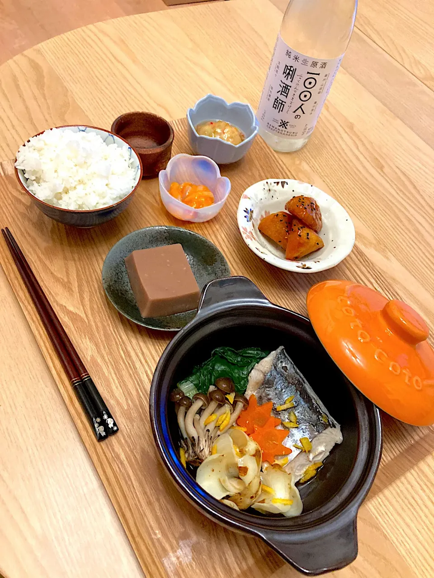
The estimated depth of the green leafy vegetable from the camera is 19.5 in.
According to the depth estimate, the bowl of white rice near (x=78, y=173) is 21.7 in from the camera.
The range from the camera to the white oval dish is 24.2 in.
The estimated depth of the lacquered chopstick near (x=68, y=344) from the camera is 19.7 in.
